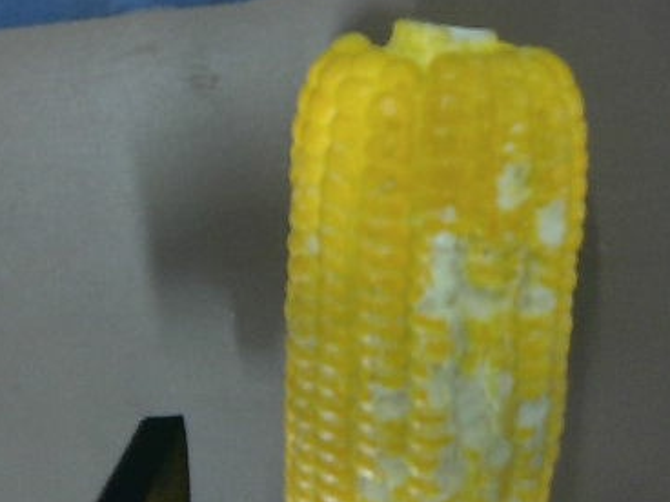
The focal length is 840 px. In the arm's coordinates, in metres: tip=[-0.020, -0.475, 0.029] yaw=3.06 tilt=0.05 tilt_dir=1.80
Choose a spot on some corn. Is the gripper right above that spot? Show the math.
Corn: pixel (437, 153)
Spot straight below the gripper: (438, 433)
Offset right in the picture ≈ -0.001 m
Offset up in the picture ≈ 0.058 m
Picture right, in the arm's axes = (cos(yaw), sin(yaw)) = (cos(3.06), sin(3.06)) = (-0.997, 0.082)
Picture up, in the arm's axes = (-sin(yaw), cos(yaw)) = (-0.082, -0.997)
Move = offset right × picture right + offset up × picture up = -0.001 × (-0.997, 0.082) + 0.058 × (-0.082, -0.997) = (-0.004, -0.058) m
Target = tip + move = (-0.020, -0.475) + (-0.004, -0.058) = (-0.024, -0.533) m
Length of the move = √((-0.004)² + (-0.058)²) = 0.058 m
Lined up (within 0.02 m)? 0.058 ≥ 0.02, so no
